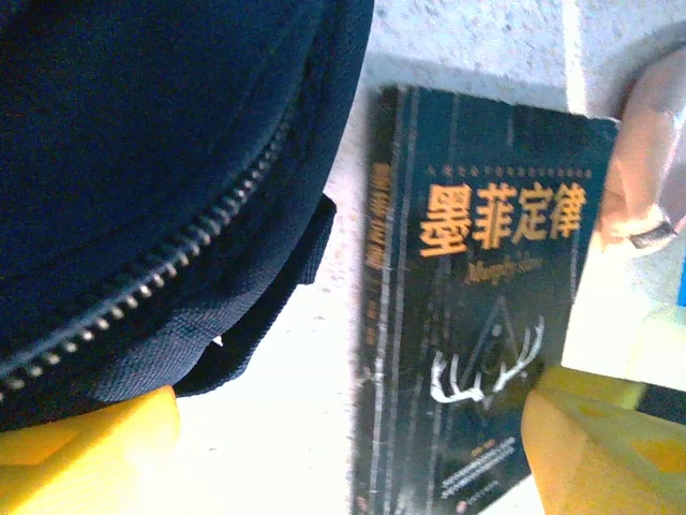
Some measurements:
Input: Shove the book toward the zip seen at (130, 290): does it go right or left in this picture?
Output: Left
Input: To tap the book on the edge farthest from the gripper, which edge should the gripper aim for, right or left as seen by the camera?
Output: Right
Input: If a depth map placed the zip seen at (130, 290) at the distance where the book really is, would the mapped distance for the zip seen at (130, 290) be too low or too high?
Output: Too high
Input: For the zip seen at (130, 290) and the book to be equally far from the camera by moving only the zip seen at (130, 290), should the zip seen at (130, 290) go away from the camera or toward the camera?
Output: Away from the camera
